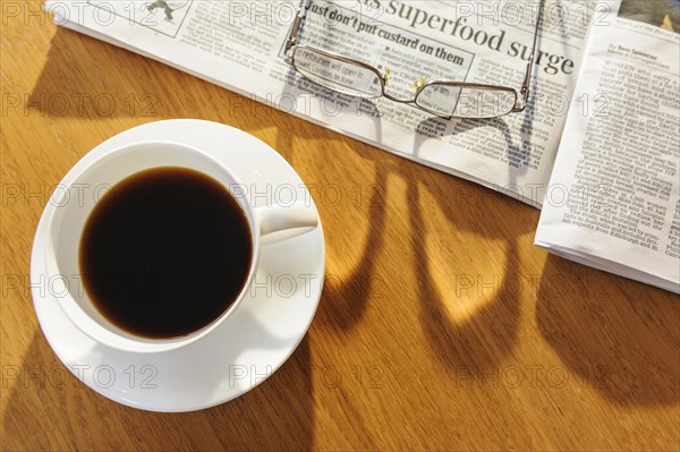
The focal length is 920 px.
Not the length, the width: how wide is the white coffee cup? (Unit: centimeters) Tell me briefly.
Maybe 9.4 cm.
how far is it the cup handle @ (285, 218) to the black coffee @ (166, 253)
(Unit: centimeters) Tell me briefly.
~7.7 cm
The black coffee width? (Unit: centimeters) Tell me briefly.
Somewhere near 8.2 cm.
